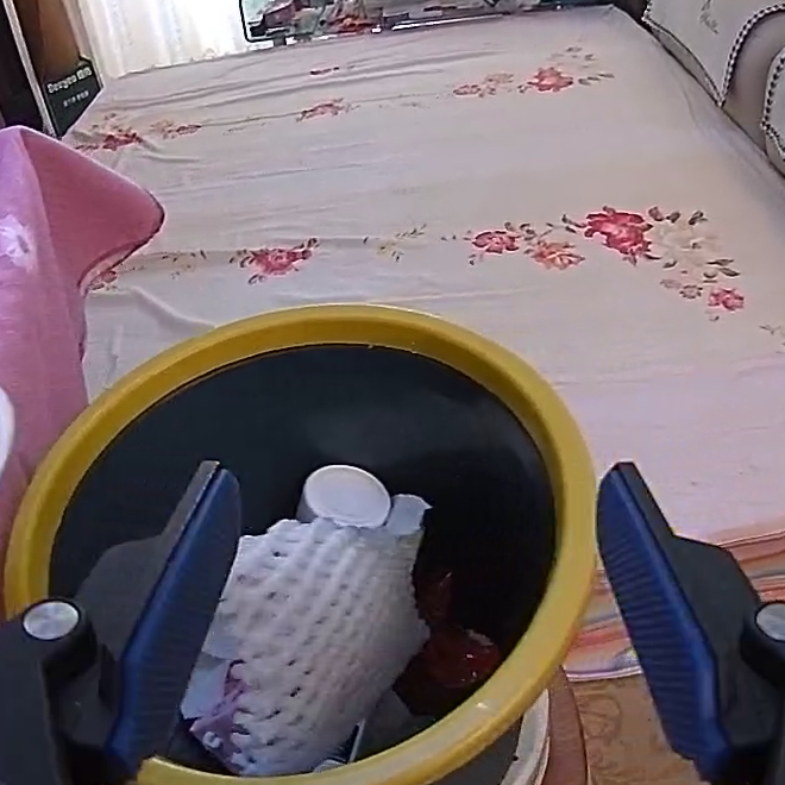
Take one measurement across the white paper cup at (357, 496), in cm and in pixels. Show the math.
True span: about 4.7 cm
Endpoints: (302, 490), (392, 501)
Span in pixels = sqrt((392 - 302)^2 + (501 - 490)^2) = 91 px
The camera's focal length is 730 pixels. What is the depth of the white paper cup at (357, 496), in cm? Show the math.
Distance = focal length * true span / span in pixels = 730 * 4.7 / 91 = 37.7 cm
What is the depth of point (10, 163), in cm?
41.6
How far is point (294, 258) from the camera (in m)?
1.27
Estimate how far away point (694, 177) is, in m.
1.33
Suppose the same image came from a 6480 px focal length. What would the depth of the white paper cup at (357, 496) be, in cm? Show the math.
Distance = focal length * true span / span in pixels = 6480 * 4.7 / 91 = 334.7 cm
